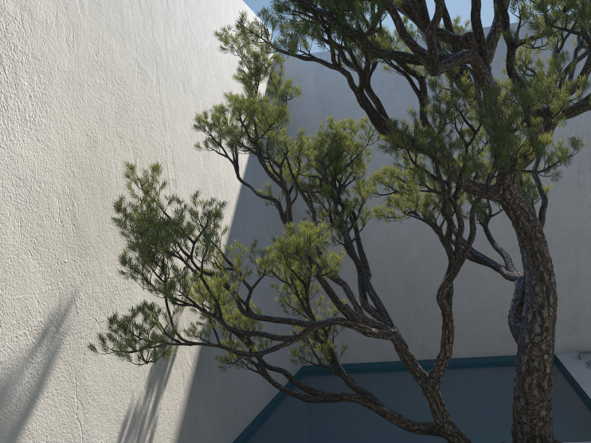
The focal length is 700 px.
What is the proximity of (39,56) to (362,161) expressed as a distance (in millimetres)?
1853

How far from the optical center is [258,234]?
17.1ft

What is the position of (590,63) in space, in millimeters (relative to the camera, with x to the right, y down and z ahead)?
(931, -499, 2261)

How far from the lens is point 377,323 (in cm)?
316

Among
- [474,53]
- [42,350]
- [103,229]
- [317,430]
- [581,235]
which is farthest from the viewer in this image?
[581,235]

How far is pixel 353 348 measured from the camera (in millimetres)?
6193

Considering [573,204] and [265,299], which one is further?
[573,204]

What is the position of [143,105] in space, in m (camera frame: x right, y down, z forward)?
(-0.72, -0.55, 3.37)

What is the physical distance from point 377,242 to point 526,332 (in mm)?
3134

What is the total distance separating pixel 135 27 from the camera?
337cm

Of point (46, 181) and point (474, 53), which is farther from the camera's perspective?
point (474, 53)

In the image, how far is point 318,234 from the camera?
262 cm

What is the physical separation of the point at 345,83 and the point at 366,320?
3.46m

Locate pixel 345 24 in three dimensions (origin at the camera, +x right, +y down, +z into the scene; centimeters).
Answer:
(17, -69, 251)

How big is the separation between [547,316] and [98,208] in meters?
1.94

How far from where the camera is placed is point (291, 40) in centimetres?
242

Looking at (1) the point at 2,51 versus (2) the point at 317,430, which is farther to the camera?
(2) the point at 317,430

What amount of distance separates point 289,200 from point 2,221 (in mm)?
1081

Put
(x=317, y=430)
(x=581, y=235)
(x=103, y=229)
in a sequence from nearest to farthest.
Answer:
(x=103, y=229), (x=317, y=430), (x=581, y=235)

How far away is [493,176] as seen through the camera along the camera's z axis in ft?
7.92

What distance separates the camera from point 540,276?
309 cm

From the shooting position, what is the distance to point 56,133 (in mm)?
2565

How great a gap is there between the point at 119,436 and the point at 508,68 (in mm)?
2094
